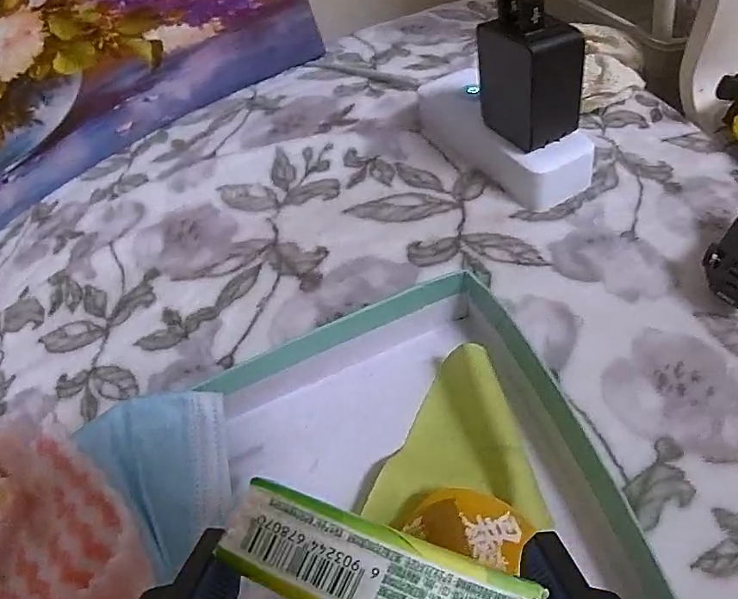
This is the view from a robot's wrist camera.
Prompt: Depth estimate for the green tissue pack at [379, 583], please.
a: 0.09 m
b: 0.18 m
Response: a

Prompt: Depth estimate for the lime-green cloth at [461, 429], please.
a: 0.20 m
b: 0.10 m
Response: a

Prompt: Depth estimate for the light blue face mask at [168, 454], please.
a: 0.27 m
b: 0.19 m
c: 0.13 m
d: 0.09 m
Response: b

Prompt: Depth estimate for the surface at [376, 504], please.
a: 0.59 m
b: 0.33 m
c: 0.18 m
Response: c

Prompt: Depth estimate for the surface at [668, 335], please.
a: 0.76 m
b: 0.22 m
c: 0.41 m
d: 1.43 m
Response: b

Prompt: Depth estimate for the surface at [523, 173], please.
a: 0.50 m
b: 0.27 m
Response: b

Prompt: the depth at the surface at [28, 561]?
a: 0.17 m
b: 0.02 m
c: 0.08 m
d: 0.04 m
Response: a

Prompt: how far is it the lime-green cloth at [461, 429] to the green tissue pack at [379, 583]
a: 0.06 m
b: 0.23 m
c: 0.45 m
d: 0.12 m
Response: d

